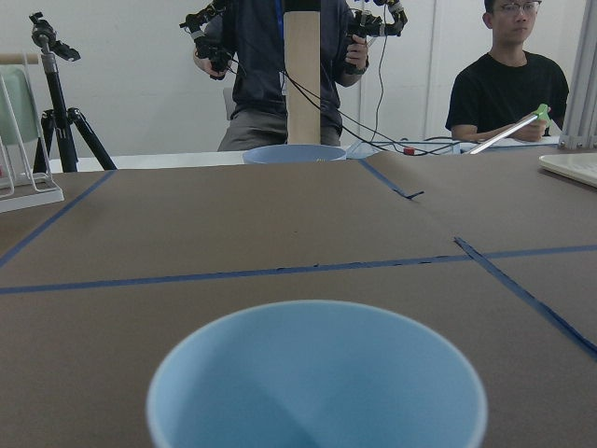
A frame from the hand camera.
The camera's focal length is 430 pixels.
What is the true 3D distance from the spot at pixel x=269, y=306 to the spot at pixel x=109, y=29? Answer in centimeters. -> That's roughly 255.4 centimeters.
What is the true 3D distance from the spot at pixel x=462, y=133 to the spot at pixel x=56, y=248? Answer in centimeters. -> That's roughly 165.2 centimeters.
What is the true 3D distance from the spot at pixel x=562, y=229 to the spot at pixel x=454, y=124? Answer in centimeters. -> That's roughly 148.3 centimeters.
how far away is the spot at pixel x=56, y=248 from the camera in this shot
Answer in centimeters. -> Estimated at 40.0 centimeters.
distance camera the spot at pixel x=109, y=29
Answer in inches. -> Somewhere near 89.6 inches.
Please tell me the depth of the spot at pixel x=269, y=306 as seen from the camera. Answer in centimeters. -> Around 17.6 centimeters.
